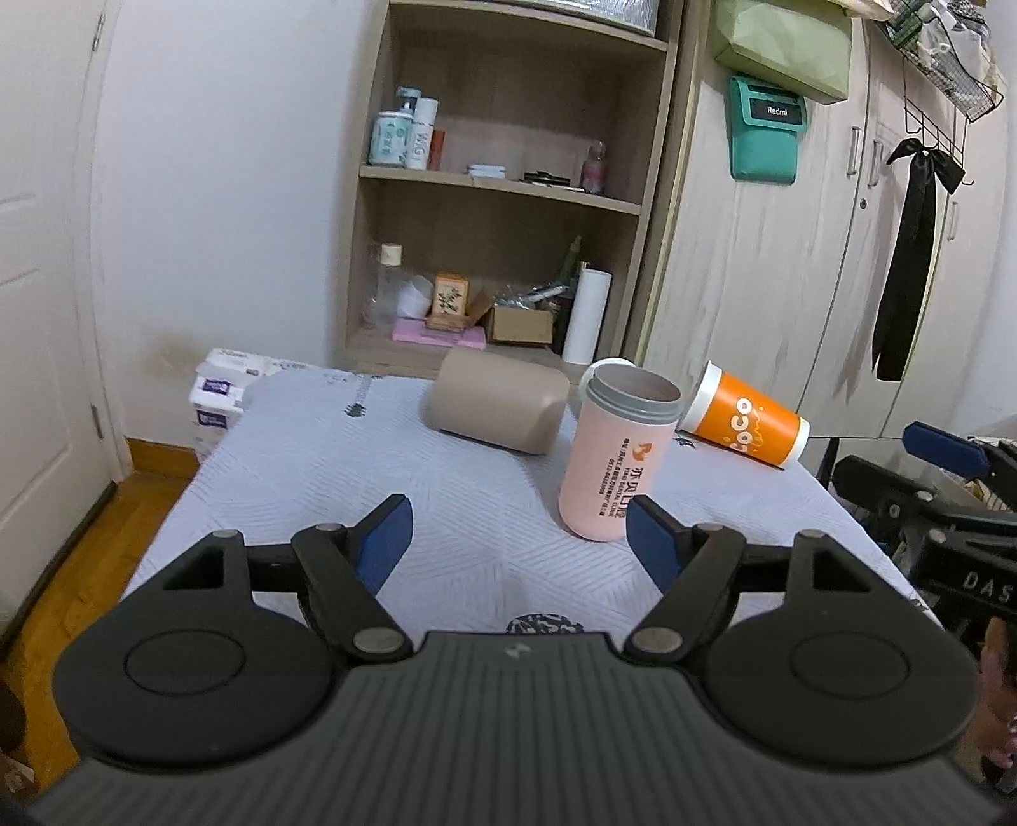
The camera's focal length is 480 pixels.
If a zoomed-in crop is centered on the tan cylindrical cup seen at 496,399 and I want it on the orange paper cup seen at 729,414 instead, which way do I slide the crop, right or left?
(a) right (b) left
a
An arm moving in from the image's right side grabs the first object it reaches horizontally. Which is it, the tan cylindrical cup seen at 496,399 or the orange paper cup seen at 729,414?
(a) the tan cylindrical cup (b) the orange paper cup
b
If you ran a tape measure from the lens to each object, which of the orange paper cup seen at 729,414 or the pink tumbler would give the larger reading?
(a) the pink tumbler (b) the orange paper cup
b
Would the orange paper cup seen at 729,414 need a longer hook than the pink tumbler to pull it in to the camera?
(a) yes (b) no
a
